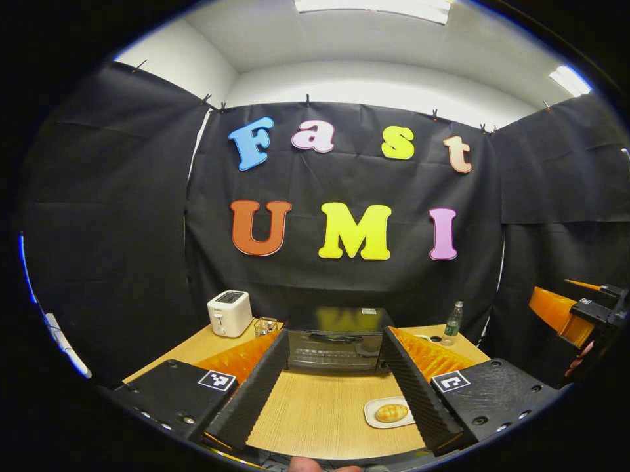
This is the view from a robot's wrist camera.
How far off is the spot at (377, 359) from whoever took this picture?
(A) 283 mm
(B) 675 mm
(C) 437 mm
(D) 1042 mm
(C)

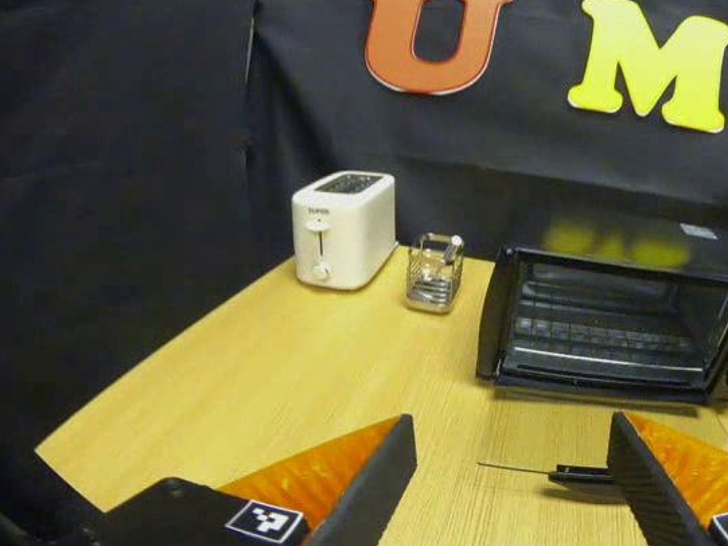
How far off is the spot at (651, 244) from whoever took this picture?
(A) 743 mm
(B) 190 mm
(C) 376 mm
(C)

